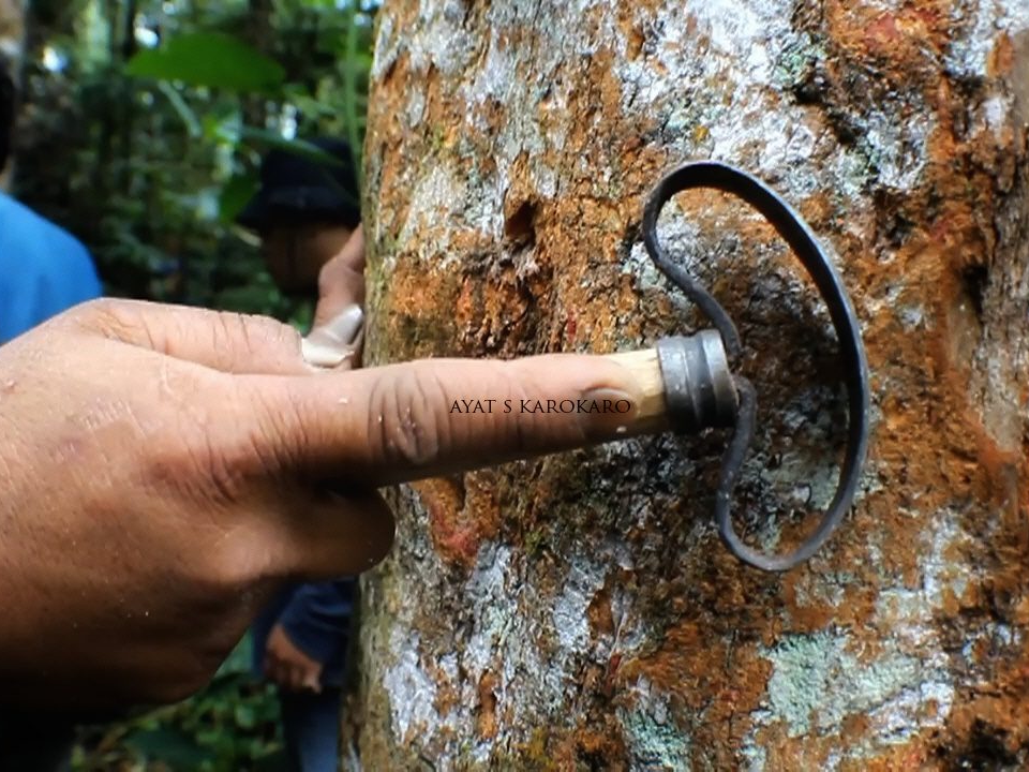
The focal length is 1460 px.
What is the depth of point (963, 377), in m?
1.097
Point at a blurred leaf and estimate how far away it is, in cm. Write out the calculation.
Position in the image: (208, 63)
Edges: (133, 57), (283, 71)
Span in the image = √((283 - 133)² + (71 - 57)²) = 151 px
True span ≈ 20.9 cm
Distance from the camera = focal length · true span / span in the image = 1460 · 20.9 / 151 = 202.1 cm
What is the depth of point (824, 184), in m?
1.094
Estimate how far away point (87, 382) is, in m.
1.061
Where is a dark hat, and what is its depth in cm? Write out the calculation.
Position in the image: (307, 187)
Edges: (239, 212), (354, 174)
Span in the image = √((354 - 239)² + (212 - 174)²) = 121 px
True span ≈ 19.5 cm
Distance from the camera = focal length · true span / span in the image = 1460 · 19.5 / 121 = 235.3 cm
